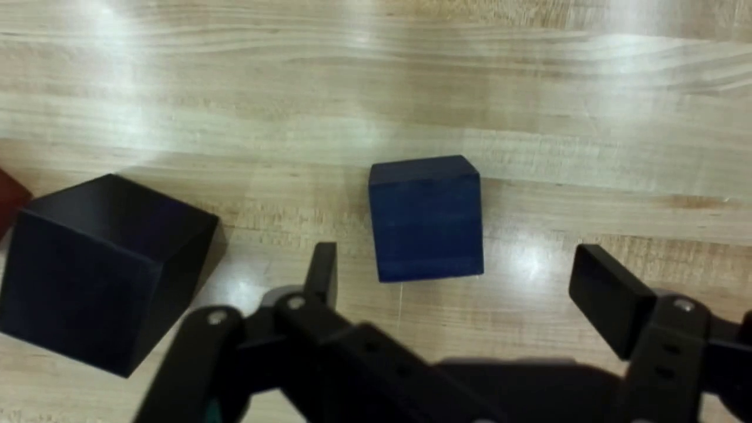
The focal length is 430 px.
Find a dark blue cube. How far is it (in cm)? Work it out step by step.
Pixel: (427, 227)
Edge pixels: (371, 224), (481, 213)
Size in pixels = √((481 - 371)² + (224 - 213)²) = 111 px
True size ≈ 5.0 cm
Distance from the camera = focal length · true size / size in pixels = 430 · 5.0 / 111 = 19.4 cm
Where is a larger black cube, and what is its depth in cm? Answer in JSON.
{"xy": [87, 282], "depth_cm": 19.2}
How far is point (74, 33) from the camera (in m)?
0.23
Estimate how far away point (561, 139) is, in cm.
23.4
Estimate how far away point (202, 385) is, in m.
0.08
